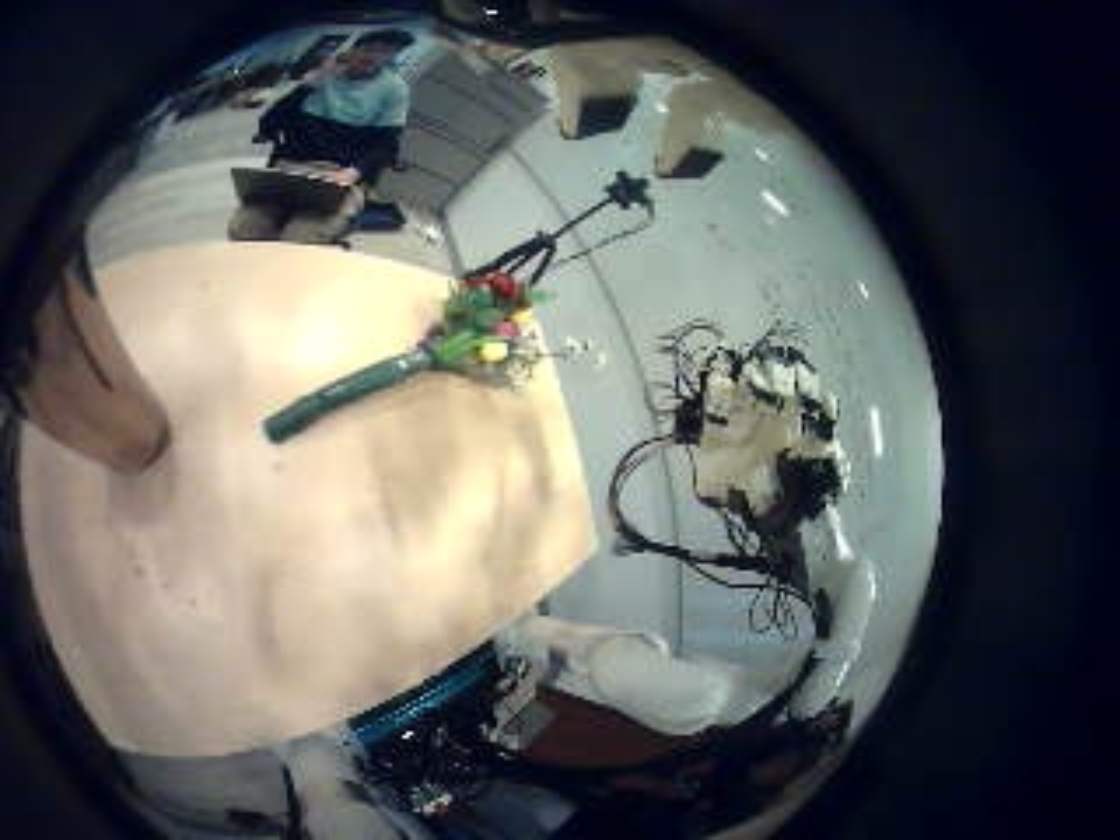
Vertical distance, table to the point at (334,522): 0 cm
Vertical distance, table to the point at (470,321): 10 cm
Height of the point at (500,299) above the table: 14 cm
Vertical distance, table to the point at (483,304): 12 cm
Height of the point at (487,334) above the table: 11 cm
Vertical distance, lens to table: 36 cm
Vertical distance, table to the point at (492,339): 11 cm
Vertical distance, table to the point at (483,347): 9 cm
